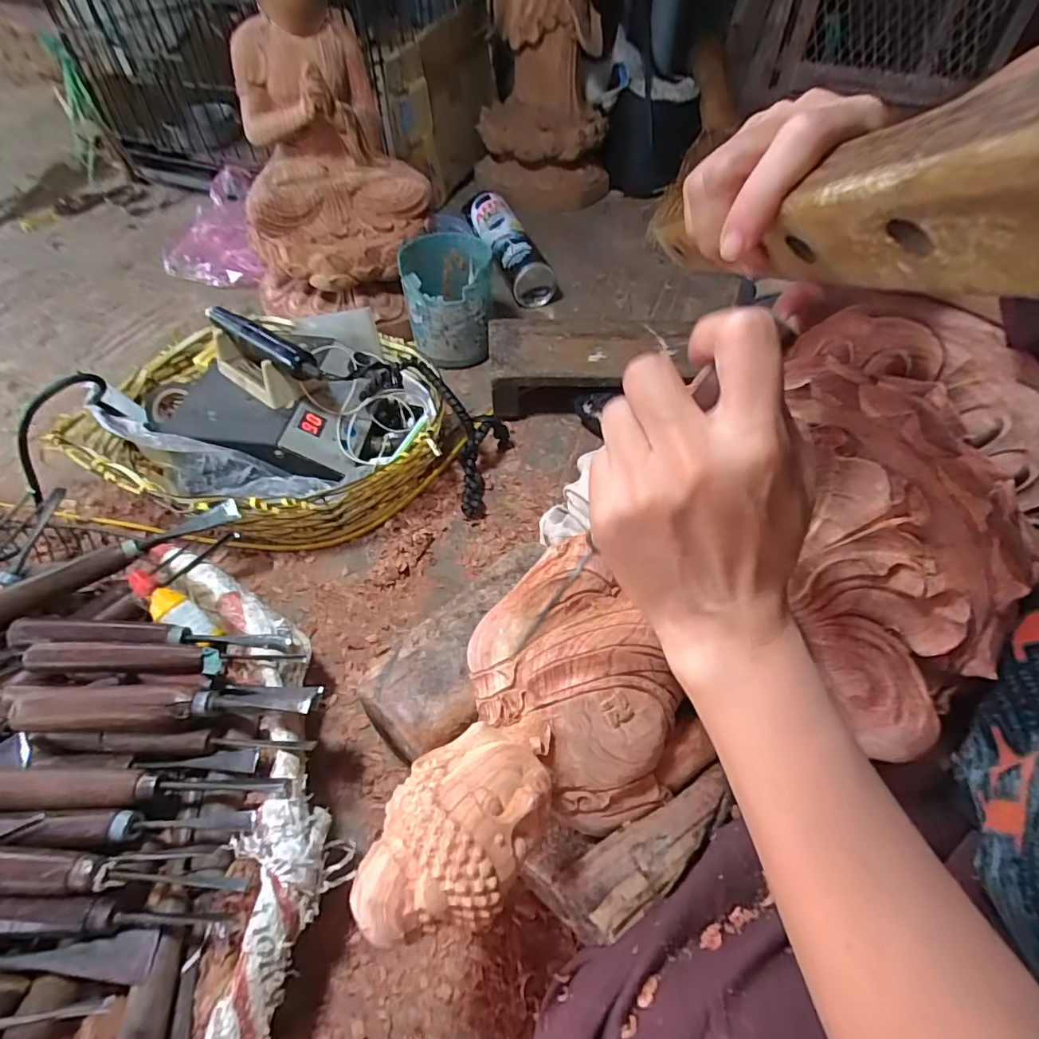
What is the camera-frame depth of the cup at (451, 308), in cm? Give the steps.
Edge pixels: (445, 232), (445, 369)
Physical size across the line of sight: about 17.2 cm
Size in pixels = 369 - 232 = 137 px
Focal length: about 540 px
Depth = focal length * physical size / size in pixels = 540 * 17.2 / 137 = 67.8 cm
